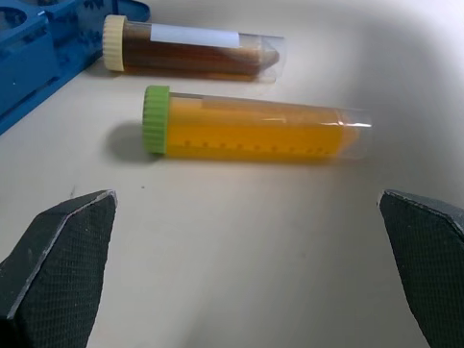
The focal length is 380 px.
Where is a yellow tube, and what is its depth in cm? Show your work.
Position in the image: (184, 125)
Endpoints: (143, 118), (367, 146)
Apparent size = sqrt((367 - 143)^2 + (146 - 118)^2) = 226 px
Actual size ≈ 12.1 cm
Distance from the camera = focal length * actual size / apparent size = 380 * 12.1 / 226 = 20.3 cm
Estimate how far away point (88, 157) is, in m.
0.198
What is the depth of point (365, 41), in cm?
32.1
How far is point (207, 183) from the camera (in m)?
0.191
